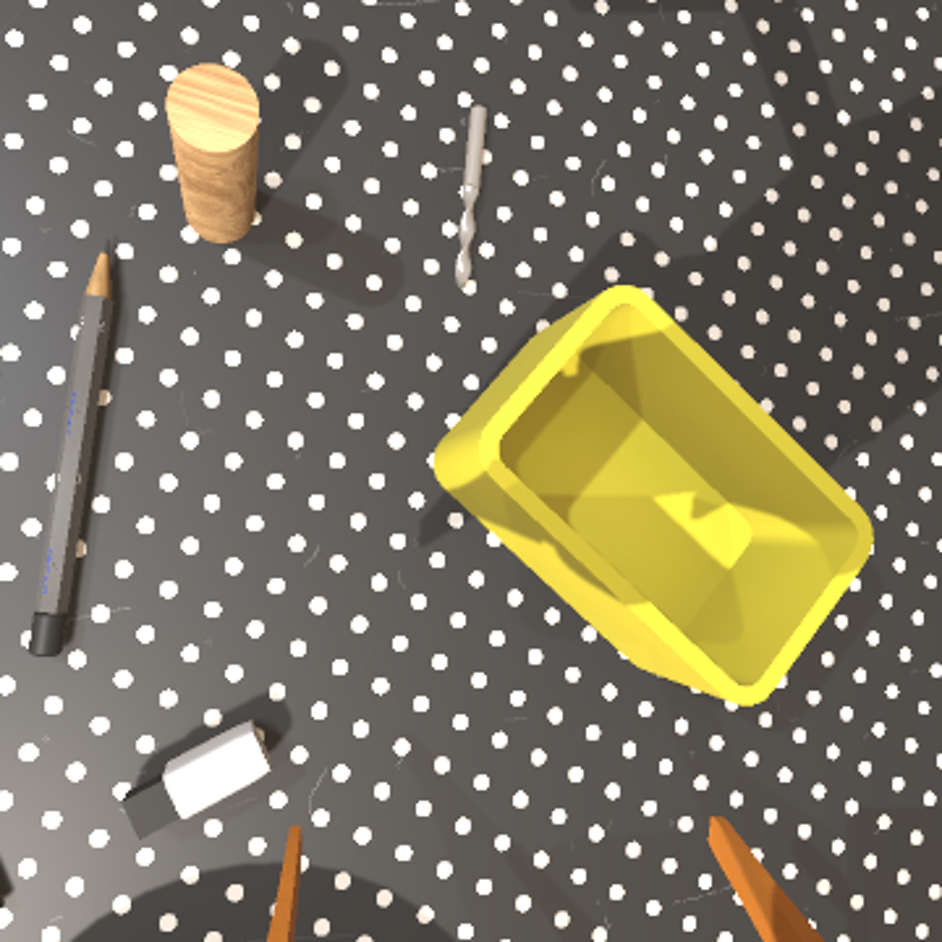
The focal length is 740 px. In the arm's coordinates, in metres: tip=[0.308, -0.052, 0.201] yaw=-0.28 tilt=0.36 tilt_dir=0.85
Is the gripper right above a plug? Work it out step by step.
Plug: pixel (197, 778)
Where the gripper would land: (403, 710)
Gap right in the picture ≈ -0.069 m
Gap up in the picture ≈ -0.012 m
Picture right, in the arm's axes = (cos(yaw), sin(yaw)) = (cos(-0.28), sin(-0.28)) = (0.961, -0.276)
Picture up, in the arm's axes = (-sin(yaw), cos(yaw)) = (0.276, 0.961)
Move = gap right × picture right + gap up × picture up = -0.069 × (0.961, -0.276) + (-0.012) × (0.276, 0.961) = (-0.070, 0.008) m
Goal = tip + move = (0.308, -0.052) + (-0.070, 0.008) = (0.238, -0.044) m
Length of the move = √((-0.070)² + 0.008²) = 0.070 m
Lined up (within 0.02 m)? 0.070 ≥ 0.02, so no
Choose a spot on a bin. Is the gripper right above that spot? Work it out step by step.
Bin: pixel (658, 498)
Where the gripper would land: (403, 710)
Gap right in the picture ≈ 0.098 m
Gap up in the picture ≈ 0.074 m
Picture right, in the arm's axes = (cos(yaw), sin(yaw)) = (cos(-0.28), sin(-0.28)) = (0.961, -0.276)
Picture up, in the arm's axes = (-sin(yaw), cos(yaw)) = (0.276, 0.961)
Move = gap right × picture right + gap up × picture up = 0.098 × (0.961, -0.276) + 0.074 × (0.276, 0.961) = (0.115, 0.044) m
Goal = tip + move = (0.308, -0.052) + (0.115, 0.044) = (0.423, -0.008) m
Length of the move = √(0.115² + 0.044²) = 0.123 m
Lined up (within 0.02 m)? 0.123 ≥ 0.02, so no
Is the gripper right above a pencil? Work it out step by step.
Pencil: pixel (71, 464)
Where the gripper would land: (403, 710)
Gap right in the picture ≈ -0.109 m
Gap up in the picture ≈ 0.086 m
Picture right, in the arm's axes = (cos(yaw), sin(yaw)) = (cos(-0.28), sin(-0.28)) = (0.961, -0.276)
Picture up, in the arm's axes = (-sin(yaw), cos(yaw)) = (0.276, 0.961)
Move = gap right × picture right + gap up × picture up = -0.109 × (0.961, -0.276) + 0.086 × (0.276, 0.961) = (-0.081, 0.113) m
Goal = tip + move = (0.308, -0.052) + (-0.081, 0.113) = (0.227, 0.061) m
Length of the move = √((-0.081)² + 0.113²) = 0.139 m
Lined up (within 0.02 m)? 0.139 ≥ 0.02, so no
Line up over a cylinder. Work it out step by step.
Cylinder: pixel (215, 150)
Where the gripper would land: (403, 710)
Gap right in the picture ≈ -0.063 m
Gap up in the picture ≈ 0.165 m
Picture right, in the arm's axes = (cos(yaw), sin(yaw)) = (cos(-0.28), sin(-0.28)) = (0.961, -0.276)
Picture up, in the arm's axes = (-sin(yaw), cos(yaw)) = (0.276, 0.961)
Move = gap right × picture right + gap up × picture up = -0.063 × (0.961, -0.276) + 0.165 × (0.276, 0.961) = (-0.015, 0.176) m
Goal = tip + move = (0.308, -0.052) + (-0.015, 0.176) = (0.293, 0.124) m
Length of the move = √((-0.015)² + 0.176²) = 0.177 m
Lined up before moving (within 0.02 m)? 0.177 ≥ 0.02, so no
